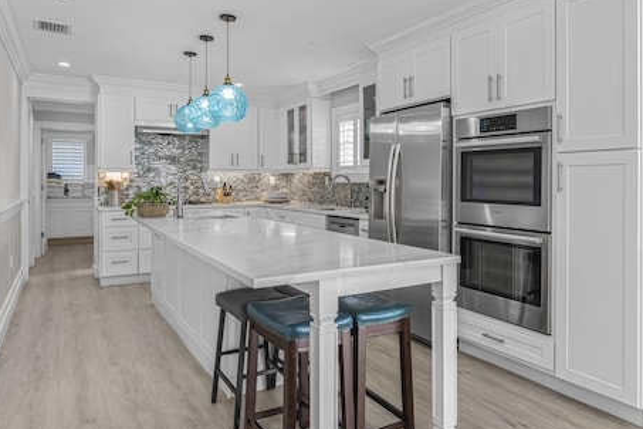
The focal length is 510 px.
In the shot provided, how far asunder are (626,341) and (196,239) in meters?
2.30

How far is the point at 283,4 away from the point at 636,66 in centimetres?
226

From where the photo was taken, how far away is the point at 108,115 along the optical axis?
243 inches

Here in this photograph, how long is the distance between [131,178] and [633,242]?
19.8 feet

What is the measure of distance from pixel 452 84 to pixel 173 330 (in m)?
2.91

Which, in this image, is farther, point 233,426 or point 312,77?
point 312,77

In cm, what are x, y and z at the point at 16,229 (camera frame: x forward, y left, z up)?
(562, 320, -14)

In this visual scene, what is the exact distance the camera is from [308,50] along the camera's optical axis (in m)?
4.67

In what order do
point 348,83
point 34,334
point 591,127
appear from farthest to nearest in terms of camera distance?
point 348,83 → point 34,334 → point 591,127

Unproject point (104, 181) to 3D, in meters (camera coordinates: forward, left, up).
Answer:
(6.62, 2.73, 0.43)

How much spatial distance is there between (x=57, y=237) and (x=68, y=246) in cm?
34

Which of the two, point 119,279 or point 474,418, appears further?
point 119,279

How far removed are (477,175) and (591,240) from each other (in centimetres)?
90

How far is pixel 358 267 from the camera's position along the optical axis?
6.21 feet

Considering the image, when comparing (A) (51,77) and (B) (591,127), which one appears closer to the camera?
(B) (591,127)

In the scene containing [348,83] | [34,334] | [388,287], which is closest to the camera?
[388,287]

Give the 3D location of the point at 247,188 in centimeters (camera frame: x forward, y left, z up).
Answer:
(744, 106, 39)

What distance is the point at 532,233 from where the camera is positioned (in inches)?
115

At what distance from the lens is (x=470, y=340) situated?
135 inches

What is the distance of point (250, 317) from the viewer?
91.1 inches

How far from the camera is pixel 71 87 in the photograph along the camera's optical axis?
6274 millimetres

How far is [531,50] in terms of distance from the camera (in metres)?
2.86

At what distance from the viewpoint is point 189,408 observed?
112 inches
